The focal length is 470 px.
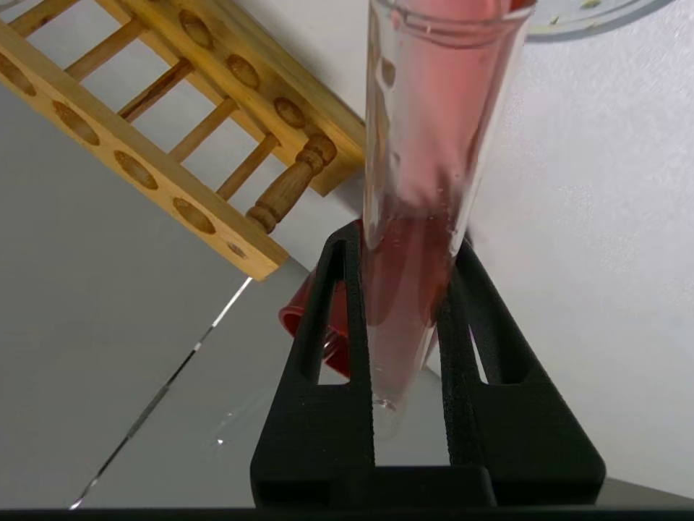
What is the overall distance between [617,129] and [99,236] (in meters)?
0.372

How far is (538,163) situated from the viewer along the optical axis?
194mm

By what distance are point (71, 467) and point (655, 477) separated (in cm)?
47.7

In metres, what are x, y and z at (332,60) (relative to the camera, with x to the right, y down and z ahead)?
(-0.006, -0.091, 0.210)

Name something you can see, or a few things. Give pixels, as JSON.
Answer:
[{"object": "red-streaked tube", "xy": [420, 181]}]

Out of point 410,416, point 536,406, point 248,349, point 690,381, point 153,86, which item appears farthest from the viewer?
point 410,416

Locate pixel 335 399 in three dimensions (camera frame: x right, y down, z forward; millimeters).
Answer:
(-2, 24, 80)

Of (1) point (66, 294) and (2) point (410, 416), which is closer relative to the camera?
(1) point (66, 294)

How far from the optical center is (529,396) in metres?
0.077

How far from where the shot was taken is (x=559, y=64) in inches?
6.13

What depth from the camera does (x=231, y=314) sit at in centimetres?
41.5

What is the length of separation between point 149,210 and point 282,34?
240 millimetres

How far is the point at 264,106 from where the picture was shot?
243 mm

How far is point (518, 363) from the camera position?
0.085m

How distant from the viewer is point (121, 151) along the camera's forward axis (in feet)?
0.654

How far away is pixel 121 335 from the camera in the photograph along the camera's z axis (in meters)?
0.378

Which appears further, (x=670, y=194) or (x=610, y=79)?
(x=670, y=194)

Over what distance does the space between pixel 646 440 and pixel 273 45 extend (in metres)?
0.376
